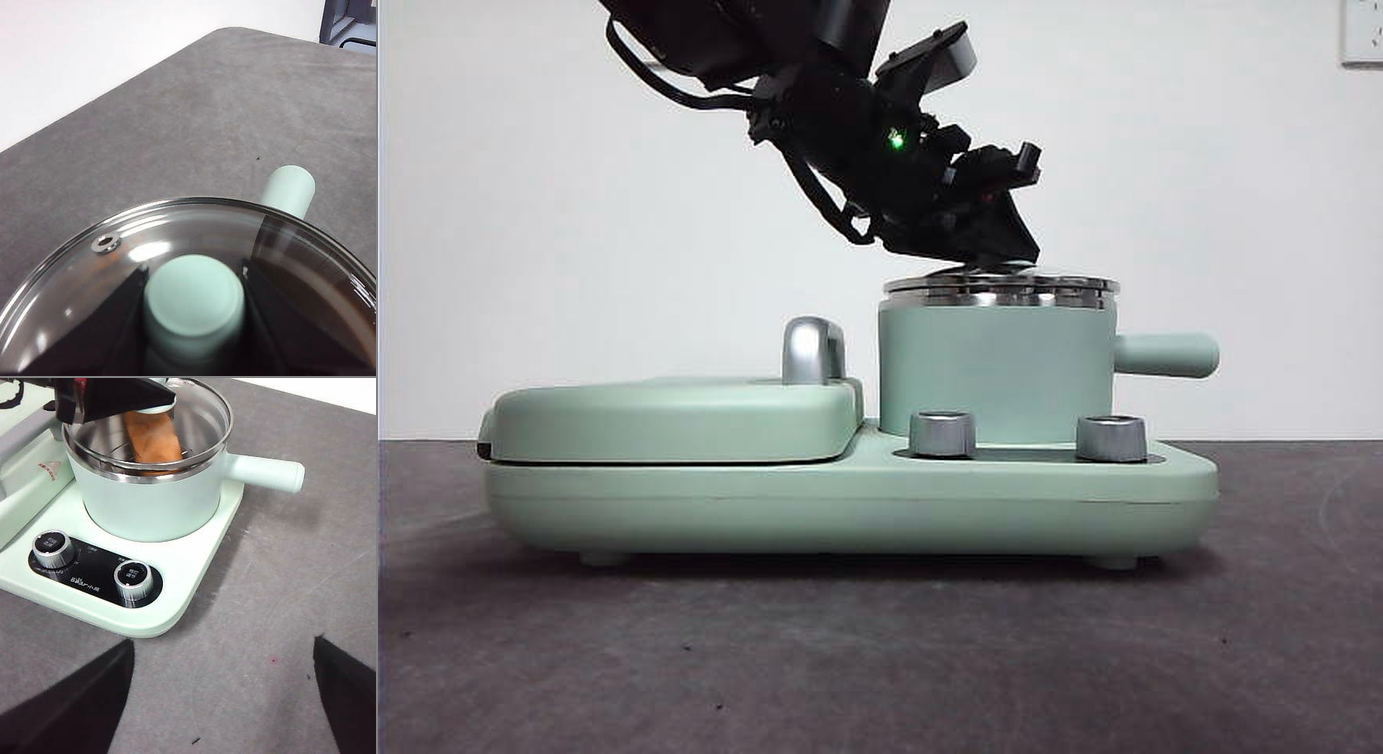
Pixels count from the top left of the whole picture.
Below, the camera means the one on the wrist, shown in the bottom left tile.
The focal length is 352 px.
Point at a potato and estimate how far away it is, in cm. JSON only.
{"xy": [152, 437], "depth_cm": 33.6}
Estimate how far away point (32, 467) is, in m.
0.363
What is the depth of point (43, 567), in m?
0.333
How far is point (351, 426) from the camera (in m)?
0.621
